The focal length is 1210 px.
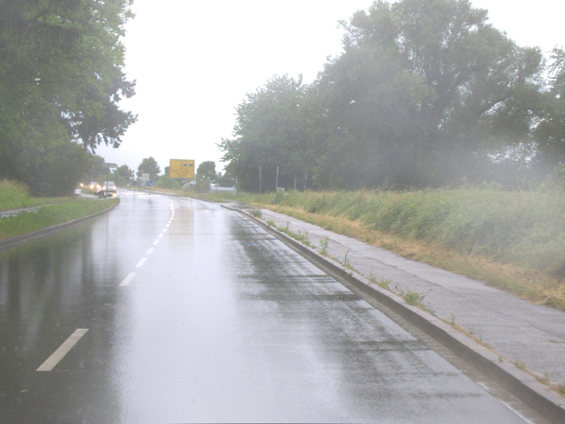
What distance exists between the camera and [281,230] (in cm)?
4138

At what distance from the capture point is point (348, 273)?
21.6 m

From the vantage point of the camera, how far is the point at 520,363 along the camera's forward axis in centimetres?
998

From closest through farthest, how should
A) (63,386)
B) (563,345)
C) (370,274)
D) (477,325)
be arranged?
(63,386), (563,345), (477,325), (370,274)

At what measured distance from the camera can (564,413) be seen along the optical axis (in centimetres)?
785

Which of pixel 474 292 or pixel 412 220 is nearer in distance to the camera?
pixel 474 292

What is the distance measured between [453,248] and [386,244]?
4.66m

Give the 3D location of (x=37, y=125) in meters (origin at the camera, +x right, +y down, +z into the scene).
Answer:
(-9.61, -3.38, 47.38)

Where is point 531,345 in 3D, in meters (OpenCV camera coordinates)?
(2.37, 1.25, 11.55)

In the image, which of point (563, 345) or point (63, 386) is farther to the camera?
point (563, 345)

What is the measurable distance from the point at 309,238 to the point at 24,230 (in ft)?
26.0

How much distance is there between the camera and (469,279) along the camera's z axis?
1986cm

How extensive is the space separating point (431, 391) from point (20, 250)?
24.0m

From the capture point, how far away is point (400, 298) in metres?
16.1

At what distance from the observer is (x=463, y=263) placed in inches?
861

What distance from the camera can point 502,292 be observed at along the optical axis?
18.0 m

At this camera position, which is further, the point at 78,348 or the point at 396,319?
the point at 396,319

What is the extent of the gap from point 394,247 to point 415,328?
50.7 ft

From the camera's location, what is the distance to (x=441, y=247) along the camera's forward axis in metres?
27.5

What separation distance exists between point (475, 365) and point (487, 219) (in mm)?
14458

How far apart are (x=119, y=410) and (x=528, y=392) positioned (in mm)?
2962

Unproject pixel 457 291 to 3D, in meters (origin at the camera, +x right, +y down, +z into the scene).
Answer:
(2.49, 1.13, 17.24)

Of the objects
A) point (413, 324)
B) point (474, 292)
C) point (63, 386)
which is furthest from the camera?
point (474, 292)
